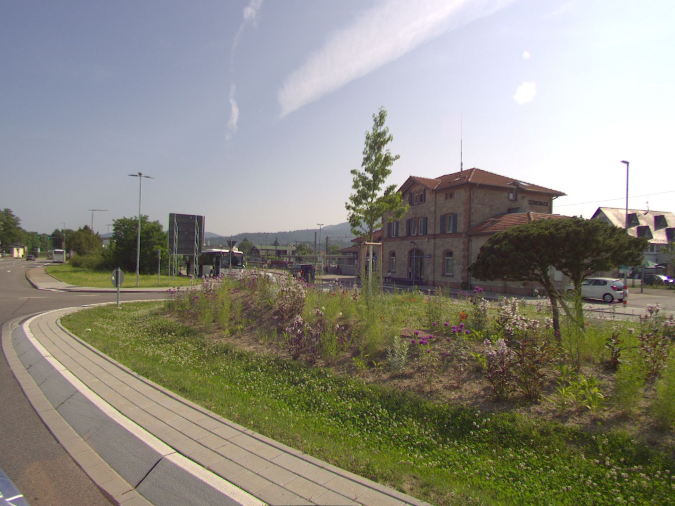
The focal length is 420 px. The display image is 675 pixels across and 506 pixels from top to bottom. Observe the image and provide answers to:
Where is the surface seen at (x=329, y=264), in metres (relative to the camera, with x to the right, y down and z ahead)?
(-1.41, 1.74, 67.99)

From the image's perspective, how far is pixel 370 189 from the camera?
1474 cm

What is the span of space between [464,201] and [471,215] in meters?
1.29

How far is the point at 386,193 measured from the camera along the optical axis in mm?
14737

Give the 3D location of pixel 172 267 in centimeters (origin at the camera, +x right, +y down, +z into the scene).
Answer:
(-1474, 130, 3689)

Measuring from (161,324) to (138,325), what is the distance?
4.56 feet

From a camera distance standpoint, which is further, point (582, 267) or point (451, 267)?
point (451, 267)

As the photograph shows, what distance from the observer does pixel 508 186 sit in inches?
1445

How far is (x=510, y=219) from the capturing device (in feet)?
111

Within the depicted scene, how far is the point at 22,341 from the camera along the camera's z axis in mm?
7213

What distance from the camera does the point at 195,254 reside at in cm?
3828

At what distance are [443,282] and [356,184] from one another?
80.6 feet

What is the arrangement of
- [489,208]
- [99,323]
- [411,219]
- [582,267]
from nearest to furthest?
1. [582,267]
2. [99,323]
3. [489,208]
4. [411,219]

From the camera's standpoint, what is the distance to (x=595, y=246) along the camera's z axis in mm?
7360

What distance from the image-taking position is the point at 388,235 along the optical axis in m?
46.1

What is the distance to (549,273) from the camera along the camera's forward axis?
7054 mm

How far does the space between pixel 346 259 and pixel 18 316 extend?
50828 mm

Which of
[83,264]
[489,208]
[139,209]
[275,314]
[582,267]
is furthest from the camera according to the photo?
[83,264]

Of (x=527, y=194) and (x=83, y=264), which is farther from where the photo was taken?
(x=83, y=264)

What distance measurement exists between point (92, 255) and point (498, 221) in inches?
2128

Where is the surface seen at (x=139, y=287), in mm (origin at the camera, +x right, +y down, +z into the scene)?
(-15270, 2571, 31706)

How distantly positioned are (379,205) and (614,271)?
8.74m
